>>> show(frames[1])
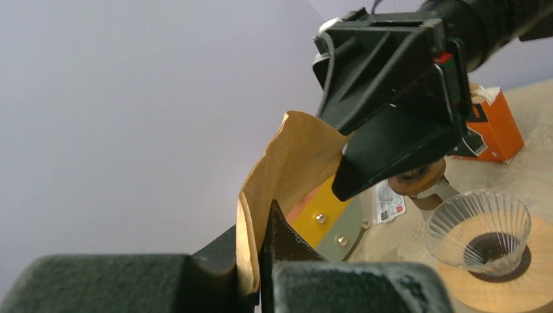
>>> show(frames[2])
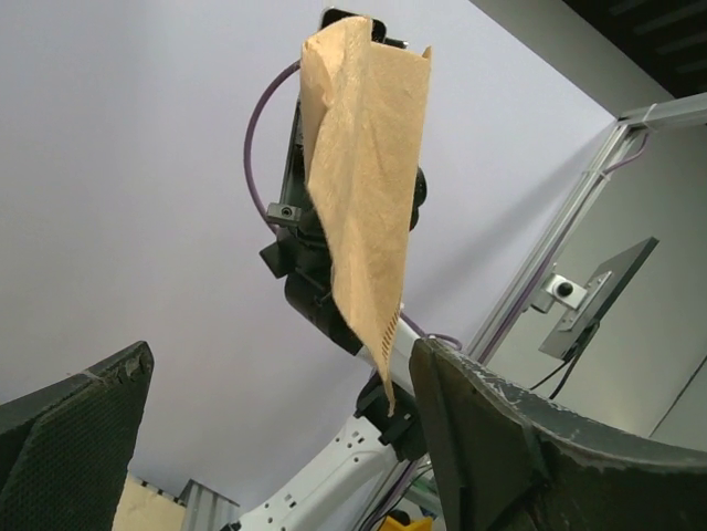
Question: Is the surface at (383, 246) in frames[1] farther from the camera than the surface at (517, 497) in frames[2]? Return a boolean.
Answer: true

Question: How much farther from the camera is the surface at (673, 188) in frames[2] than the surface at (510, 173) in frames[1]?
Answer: 2.311 meters

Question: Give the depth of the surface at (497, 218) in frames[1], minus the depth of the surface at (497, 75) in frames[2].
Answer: -0.504 meters

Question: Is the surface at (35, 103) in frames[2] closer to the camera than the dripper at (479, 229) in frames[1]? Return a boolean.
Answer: false

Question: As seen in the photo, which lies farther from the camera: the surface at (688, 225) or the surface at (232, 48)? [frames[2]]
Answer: the surface at (688, 225)

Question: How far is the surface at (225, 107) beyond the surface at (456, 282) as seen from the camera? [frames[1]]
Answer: 0.436 meters

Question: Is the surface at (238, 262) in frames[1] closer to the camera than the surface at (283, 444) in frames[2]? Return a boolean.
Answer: true

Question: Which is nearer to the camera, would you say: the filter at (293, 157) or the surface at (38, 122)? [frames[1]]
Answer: the filter at (293, 157)

